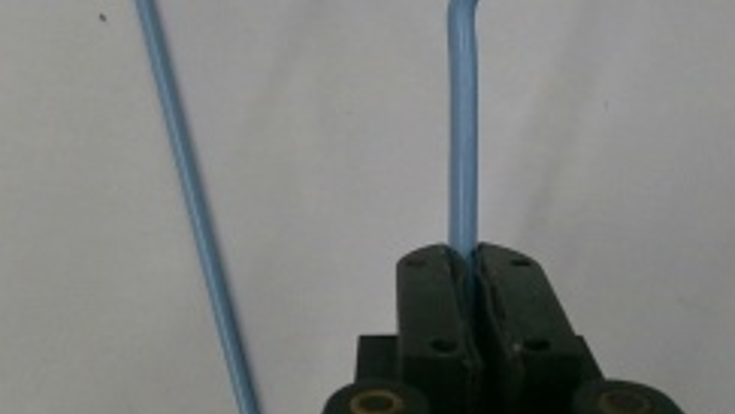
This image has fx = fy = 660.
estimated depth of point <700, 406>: 0.151 m.
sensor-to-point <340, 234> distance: 0.168 m.
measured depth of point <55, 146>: 0.180 m.
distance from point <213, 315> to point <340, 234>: 0.039 m.
